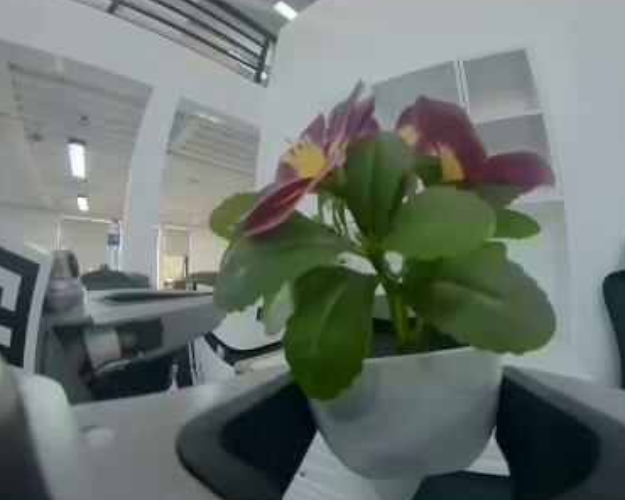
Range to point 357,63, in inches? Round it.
58 inches
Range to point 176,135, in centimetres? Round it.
275 centimetres
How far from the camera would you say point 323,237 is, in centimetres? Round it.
7 centimetres
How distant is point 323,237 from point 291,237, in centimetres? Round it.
1 centimetre
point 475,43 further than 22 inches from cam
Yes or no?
yes
